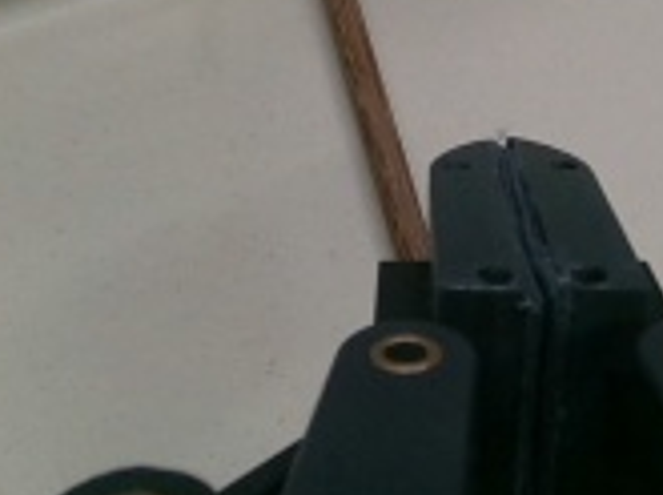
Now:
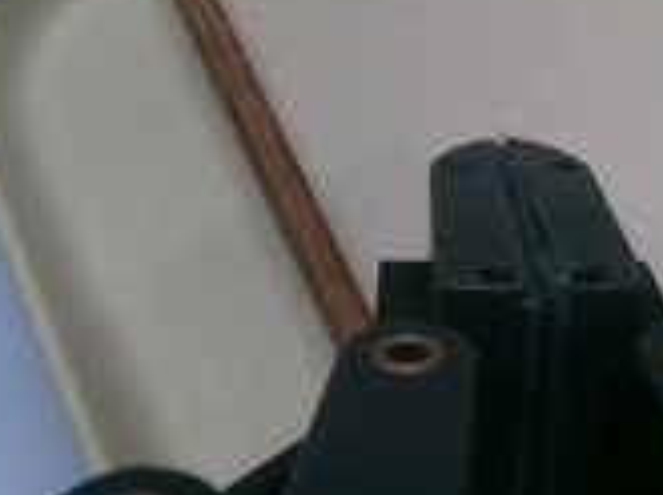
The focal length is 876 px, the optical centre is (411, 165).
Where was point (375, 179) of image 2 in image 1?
[209, 229]
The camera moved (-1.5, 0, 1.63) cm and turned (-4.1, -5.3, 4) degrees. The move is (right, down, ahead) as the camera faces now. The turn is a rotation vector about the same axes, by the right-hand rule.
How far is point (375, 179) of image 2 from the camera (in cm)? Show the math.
Same point in image 1: (209, 229)
Lens distortion: small
Corrected for the turn = (209, 229) rotated by (4.1, 5.3, -4) degrees = (296, 177)
Disparity in x = 296 - 375 = -79 px
Pixels from centre = 296 - 411 = -115 px
Depth = (focal length * move right - pixels from centre * move ahead) / disparity = (876 * (-1.5) - (-115) * 1.63) / (-79) = (-1314 - (-187.45)) / (-79) = -1126.55 / (-79) = 14.3 cm
